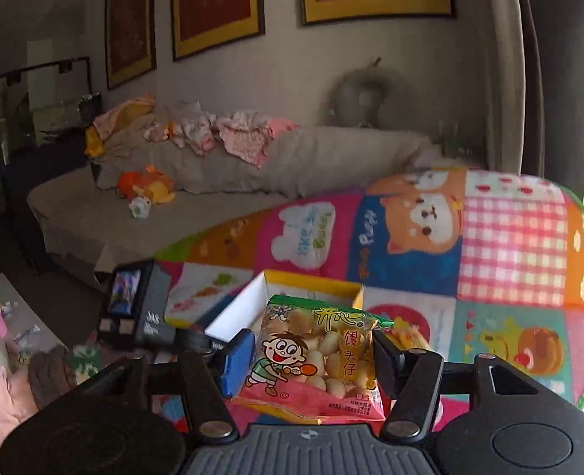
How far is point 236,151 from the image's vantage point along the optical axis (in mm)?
1382

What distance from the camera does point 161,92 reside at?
1.824 metres

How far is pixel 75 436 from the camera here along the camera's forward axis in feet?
0.145

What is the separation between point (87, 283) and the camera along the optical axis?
155.8cm

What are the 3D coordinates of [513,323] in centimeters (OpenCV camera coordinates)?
(34.0, 12.7, 39.1)

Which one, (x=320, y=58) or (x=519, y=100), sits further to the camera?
(x=320, y=58)

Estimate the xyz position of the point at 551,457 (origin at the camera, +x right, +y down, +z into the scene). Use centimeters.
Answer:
(4.8, 4.0, 3.3)

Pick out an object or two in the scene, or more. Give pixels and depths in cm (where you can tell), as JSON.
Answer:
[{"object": "beige sofa", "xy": [220, 178], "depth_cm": 149.2}, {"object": "orange plush toy", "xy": [148, 186], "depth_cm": 146.6}, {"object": "pink-and-green snack bag", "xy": [318, 357]}, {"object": "box", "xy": [305, 282], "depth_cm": 46.0}]

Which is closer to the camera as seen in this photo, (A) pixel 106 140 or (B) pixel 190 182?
(B) pixel 190 182

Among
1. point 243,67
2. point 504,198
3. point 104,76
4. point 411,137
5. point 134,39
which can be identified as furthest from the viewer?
point 104,76

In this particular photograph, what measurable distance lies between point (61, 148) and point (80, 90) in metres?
0.669

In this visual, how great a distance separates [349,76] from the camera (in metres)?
1.210

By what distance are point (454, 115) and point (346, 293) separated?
1048 millimetres

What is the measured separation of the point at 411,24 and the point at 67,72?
103.57 inches

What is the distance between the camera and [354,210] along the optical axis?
58.6 cm

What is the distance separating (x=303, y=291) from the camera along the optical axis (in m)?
0.468

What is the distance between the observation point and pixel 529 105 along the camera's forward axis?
1.948ft

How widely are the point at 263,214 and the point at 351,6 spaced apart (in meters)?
1.073
